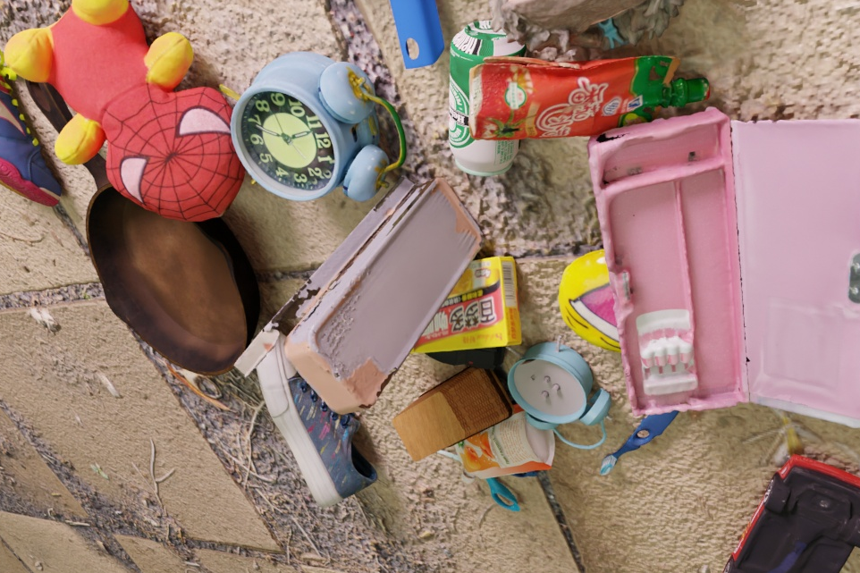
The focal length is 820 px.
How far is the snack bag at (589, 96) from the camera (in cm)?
53.0
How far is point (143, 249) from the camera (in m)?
0.834
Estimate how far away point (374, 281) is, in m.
0.586
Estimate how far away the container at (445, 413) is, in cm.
79.8
